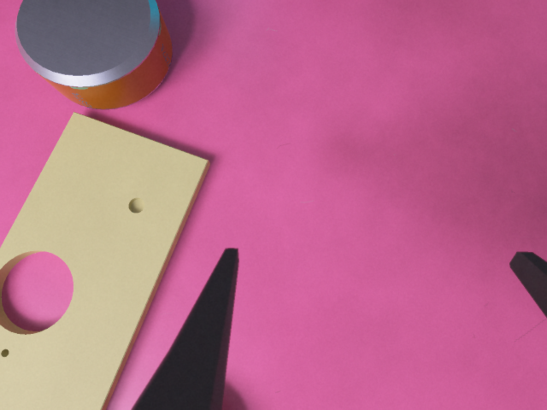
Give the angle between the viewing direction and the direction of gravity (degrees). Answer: 11 degrees
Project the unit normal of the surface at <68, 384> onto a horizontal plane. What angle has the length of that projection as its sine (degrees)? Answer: 0 degrees
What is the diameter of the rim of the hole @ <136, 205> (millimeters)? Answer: 10 mm
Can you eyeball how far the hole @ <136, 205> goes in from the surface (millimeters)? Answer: 4 mm
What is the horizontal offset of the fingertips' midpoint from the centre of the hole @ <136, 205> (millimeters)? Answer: 119 mm
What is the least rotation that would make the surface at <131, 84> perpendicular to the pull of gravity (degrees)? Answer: 90 degrees
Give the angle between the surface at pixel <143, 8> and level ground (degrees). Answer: 0 degrees
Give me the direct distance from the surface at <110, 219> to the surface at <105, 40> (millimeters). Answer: 105 mm
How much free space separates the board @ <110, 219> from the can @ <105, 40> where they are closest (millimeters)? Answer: 6 mm
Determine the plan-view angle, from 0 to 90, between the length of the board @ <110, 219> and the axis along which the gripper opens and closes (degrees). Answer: 71 degrees
